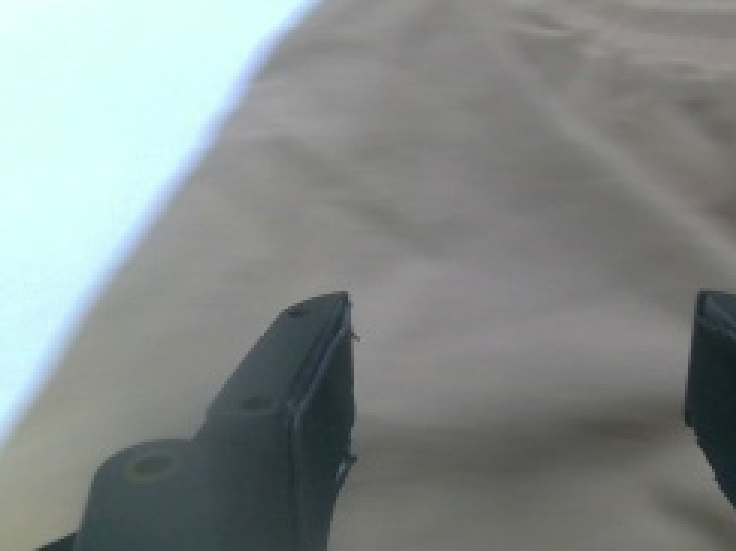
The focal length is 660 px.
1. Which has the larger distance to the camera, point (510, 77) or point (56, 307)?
The farther one is point (510, 77).
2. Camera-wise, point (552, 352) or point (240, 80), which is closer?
That's point (552, 352).
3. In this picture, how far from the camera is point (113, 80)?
285 mm.
